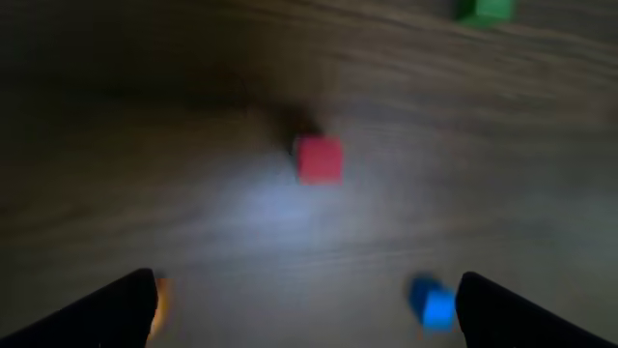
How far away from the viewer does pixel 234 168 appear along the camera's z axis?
9.35 inches

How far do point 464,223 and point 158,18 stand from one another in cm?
29.2

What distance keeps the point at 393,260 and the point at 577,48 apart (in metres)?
0.234

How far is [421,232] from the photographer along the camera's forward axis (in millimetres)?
274

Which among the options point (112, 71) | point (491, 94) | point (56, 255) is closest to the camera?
point (112, 71)

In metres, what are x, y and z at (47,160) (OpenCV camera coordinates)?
(-0.180, -0.010, 0.217)

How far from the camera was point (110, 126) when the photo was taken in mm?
219

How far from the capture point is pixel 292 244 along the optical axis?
0.258m

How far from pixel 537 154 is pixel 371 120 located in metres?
0.158

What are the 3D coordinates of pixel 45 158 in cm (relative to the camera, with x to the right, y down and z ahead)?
(-18.0, -1.2, 21.7)

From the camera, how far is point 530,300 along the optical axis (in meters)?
0.309

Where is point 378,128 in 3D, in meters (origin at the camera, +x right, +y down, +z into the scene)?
(0.059, -0.037, 0.247)

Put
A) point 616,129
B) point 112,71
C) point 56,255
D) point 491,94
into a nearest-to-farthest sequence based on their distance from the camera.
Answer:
1. point 112,71
2. point 56,255
3. point 491,94
4. point 616,129

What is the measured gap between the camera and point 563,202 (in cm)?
28.9

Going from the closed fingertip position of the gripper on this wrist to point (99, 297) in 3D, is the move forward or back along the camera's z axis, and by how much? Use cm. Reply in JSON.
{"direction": "back", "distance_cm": 2.0}

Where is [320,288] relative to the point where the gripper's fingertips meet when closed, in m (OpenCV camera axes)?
(0.014, 0.063, 0.174)

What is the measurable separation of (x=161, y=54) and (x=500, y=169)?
0.287 metres

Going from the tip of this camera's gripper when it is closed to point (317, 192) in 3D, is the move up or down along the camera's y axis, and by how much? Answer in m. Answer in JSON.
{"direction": "up", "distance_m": 0.021}

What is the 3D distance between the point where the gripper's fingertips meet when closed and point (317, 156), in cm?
11.1

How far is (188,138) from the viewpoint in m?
0.228

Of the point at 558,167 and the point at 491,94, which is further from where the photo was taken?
the point at 558,167

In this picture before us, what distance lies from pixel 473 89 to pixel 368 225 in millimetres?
140

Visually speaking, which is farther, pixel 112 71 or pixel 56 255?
pixel 56 255

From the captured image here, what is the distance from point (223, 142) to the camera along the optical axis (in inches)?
9.14

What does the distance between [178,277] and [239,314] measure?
61 millimetres

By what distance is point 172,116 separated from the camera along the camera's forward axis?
22.3cm
